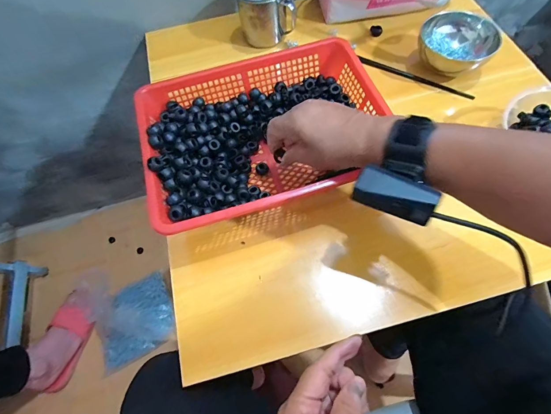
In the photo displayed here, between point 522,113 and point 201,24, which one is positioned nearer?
point 522,113

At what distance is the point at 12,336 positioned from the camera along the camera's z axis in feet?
2.544

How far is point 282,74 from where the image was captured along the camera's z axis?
0.469 metres

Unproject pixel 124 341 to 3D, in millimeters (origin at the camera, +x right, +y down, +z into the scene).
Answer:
(-374, 332, 805)

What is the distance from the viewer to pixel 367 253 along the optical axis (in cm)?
46.1

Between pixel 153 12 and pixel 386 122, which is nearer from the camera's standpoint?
pixel 386 122

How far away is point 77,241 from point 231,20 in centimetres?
84.3

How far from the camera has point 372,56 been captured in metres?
0.536

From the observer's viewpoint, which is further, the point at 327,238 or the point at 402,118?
the point at 327,238

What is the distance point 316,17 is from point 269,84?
0.258 m

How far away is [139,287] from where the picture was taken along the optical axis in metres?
0.928

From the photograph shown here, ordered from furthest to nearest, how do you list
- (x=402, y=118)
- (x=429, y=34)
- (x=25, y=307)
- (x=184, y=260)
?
(x=25, y=307) → (x=429, y=34) → (x=184, y=260) → (x=402, y=118)

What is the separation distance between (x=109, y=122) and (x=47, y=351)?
55.3 cm

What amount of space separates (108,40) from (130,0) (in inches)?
3.23

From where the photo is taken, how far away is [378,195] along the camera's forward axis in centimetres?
27.9

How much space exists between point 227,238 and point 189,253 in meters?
0.050

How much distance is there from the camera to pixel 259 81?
18.36 inches

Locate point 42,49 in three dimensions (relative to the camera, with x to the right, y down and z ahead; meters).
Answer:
(-0.424, -0.286, 0.589)

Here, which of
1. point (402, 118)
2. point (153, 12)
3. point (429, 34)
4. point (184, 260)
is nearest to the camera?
point (402, 118)

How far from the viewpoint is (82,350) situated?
2.635 ft

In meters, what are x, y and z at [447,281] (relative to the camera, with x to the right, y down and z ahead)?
(0.193, 0.084, 0.363)

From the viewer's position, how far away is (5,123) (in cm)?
69.4

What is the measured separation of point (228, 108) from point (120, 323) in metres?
0.622
